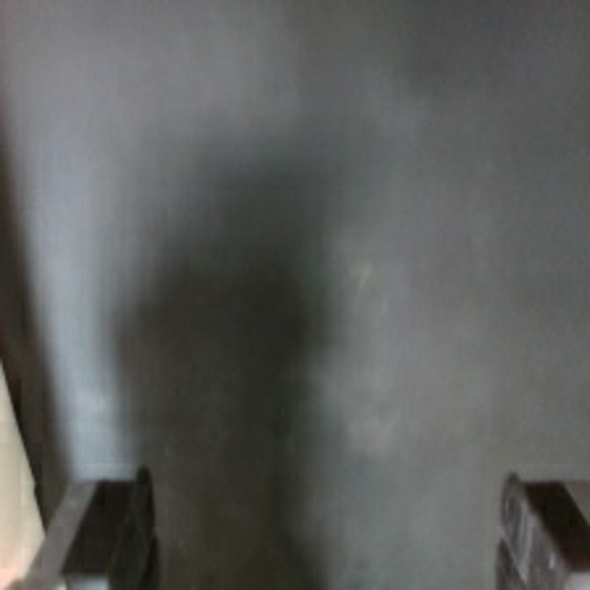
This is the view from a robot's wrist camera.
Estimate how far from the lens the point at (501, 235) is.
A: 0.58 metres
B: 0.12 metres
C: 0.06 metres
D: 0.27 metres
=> B
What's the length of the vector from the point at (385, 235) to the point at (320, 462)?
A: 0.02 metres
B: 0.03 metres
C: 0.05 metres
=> C
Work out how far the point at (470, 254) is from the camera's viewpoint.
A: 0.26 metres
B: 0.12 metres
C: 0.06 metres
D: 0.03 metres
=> B
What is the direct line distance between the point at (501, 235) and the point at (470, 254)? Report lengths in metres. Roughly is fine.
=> 0.01 metres
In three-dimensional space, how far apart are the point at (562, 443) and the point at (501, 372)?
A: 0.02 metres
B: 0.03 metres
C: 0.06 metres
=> B
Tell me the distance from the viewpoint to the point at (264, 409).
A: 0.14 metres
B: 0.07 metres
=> A
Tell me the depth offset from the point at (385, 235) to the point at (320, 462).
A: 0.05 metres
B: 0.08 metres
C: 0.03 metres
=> C
